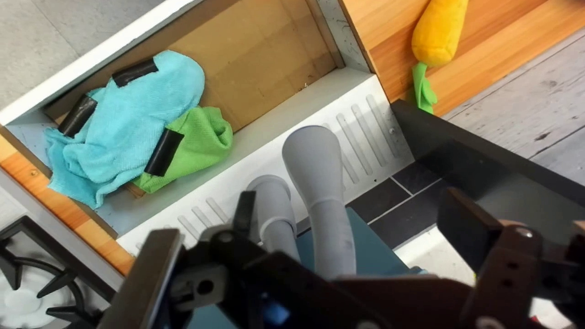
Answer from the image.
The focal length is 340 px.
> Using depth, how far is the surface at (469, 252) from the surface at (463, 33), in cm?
29.2cm
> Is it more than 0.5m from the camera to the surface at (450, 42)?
no
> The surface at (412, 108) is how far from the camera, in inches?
13.2in
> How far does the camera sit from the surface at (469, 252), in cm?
12.8cm
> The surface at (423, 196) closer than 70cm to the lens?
yes
